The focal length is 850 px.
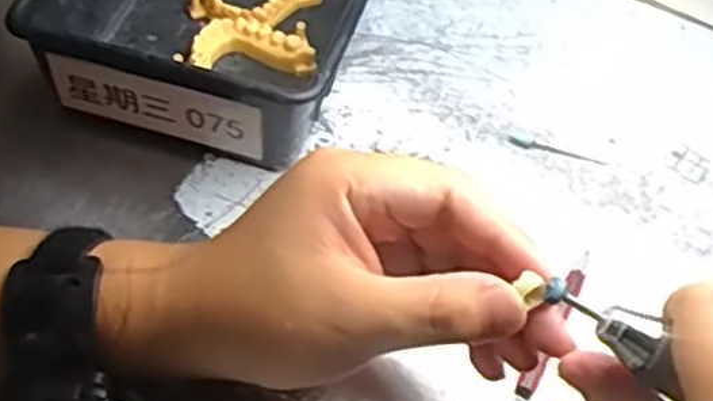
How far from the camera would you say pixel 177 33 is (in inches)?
18.90

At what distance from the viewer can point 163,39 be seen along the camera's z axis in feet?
1.57

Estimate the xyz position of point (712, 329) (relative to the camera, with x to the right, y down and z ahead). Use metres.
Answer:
(0.093, 0.033, 0.250)

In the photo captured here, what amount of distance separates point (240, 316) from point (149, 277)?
0.04 m

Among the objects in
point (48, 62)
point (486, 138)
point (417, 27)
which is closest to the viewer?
point (48, 62)

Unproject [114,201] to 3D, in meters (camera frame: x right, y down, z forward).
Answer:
(-0.120, 0.001, 0.412)

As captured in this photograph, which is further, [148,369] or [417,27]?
[417,27]

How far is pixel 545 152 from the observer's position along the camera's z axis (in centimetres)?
45.2

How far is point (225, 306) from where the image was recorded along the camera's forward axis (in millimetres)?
293

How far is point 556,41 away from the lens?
0.51 m

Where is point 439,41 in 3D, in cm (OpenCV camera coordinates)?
(4.7, -9.3, 50.1)

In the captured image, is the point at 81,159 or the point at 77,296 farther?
the point at 81,159

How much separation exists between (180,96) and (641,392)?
0.768 feet

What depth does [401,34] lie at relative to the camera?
501 millimetres

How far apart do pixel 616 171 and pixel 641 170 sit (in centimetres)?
1.2

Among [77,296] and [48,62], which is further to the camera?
[48,62]

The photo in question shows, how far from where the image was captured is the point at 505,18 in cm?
51.4

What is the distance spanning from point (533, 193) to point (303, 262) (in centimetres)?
18.0

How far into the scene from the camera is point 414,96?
1.542 feet

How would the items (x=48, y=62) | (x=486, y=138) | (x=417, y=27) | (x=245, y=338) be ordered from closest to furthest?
(x=245, y=338) < (x=48, y=62) < (x=486, y=138) < (x=417, y=27)

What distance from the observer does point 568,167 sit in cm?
44.8

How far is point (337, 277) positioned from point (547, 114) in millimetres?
225

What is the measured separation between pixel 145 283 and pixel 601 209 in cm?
23.2
